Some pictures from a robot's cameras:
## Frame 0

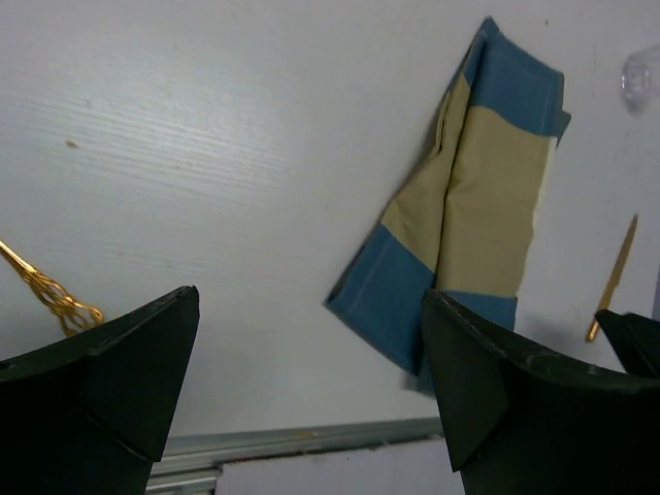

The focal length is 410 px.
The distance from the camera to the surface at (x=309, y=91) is 34.6 cm.
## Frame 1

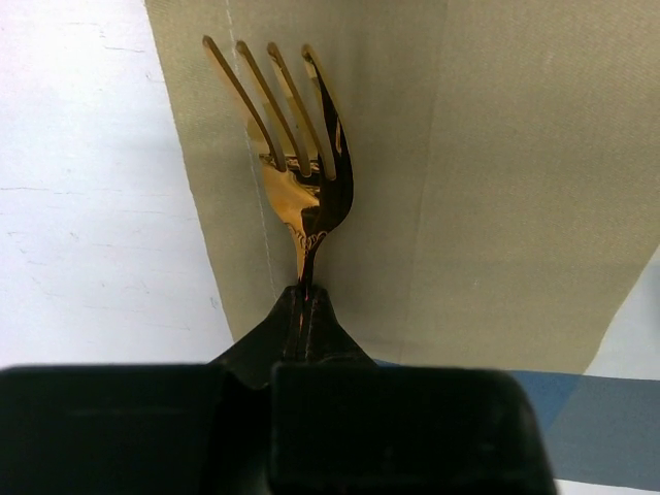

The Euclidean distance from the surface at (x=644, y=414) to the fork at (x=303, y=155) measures 19.0 cm.
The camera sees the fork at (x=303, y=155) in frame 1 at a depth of 11.1 cm.
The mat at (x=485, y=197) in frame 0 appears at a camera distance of 45.0 cm.
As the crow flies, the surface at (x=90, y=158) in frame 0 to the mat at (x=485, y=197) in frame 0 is 38.3 cm.
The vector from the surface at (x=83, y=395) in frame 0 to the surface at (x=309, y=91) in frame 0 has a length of 31.6 cm.
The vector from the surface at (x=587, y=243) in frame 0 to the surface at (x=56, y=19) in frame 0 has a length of 64.4 cm.
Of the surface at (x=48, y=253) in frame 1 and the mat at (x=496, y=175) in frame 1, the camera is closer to the mat at (x=496, y=175) in frame 1.
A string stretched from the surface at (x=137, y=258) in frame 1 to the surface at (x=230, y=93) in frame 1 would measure 8.9 cm.
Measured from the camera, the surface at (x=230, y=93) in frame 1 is 10.2 cm away.
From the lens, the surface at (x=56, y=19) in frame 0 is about 25.9 cm away.
